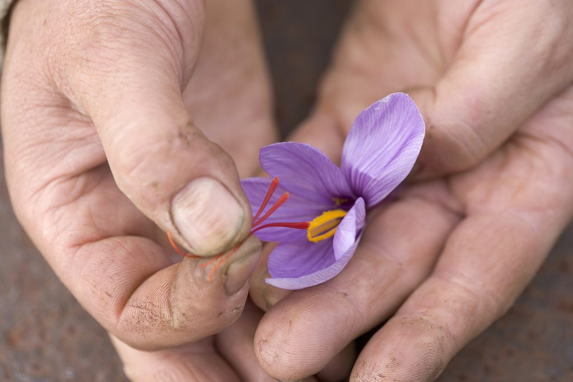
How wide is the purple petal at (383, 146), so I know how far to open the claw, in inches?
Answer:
0.6
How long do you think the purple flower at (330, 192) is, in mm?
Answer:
54
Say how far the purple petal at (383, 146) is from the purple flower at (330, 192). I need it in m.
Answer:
0.021
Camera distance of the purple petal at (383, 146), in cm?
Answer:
19.9
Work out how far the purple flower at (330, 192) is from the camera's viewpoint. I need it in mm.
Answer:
214
